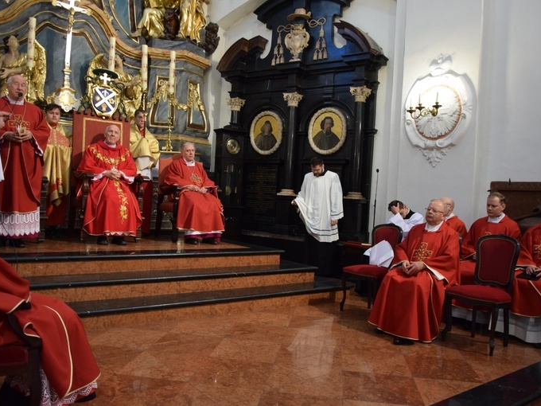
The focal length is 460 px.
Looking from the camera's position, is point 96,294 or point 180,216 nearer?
point 96,294

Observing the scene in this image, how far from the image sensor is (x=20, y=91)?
204 inches

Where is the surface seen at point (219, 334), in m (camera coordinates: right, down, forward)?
(-0.47, 1.21, 4.23)

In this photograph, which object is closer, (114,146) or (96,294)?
(96,294)

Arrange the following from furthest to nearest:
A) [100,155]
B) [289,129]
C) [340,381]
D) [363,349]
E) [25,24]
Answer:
[289,129]
[25,24]
[100,155]
[363,349]
[340,381]

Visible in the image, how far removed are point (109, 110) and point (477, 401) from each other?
6.94 metres

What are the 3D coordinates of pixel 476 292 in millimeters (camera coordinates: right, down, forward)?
(1957, 848, 4356)

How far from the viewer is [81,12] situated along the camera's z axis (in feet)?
24.5

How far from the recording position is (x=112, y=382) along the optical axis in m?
3.05

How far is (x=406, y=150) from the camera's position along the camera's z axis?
761 centimetres

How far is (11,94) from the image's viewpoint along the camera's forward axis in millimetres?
5207

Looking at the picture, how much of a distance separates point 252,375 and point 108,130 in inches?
162

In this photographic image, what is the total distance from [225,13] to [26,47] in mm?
4348

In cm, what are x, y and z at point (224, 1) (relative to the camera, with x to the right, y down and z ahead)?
(-102, -449, 1027)

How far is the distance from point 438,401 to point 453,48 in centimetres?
579

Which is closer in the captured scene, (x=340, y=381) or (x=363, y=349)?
(x=340, y=381)

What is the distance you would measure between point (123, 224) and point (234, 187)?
13.1ft

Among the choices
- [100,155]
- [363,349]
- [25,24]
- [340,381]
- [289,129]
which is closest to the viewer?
[340,381]

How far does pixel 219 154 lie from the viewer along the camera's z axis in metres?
9.46

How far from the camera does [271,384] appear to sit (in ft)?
10.4

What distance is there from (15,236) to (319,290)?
361 centimetres

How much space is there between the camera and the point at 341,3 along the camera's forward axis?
894 cm

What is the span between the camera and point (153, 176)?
8.02m
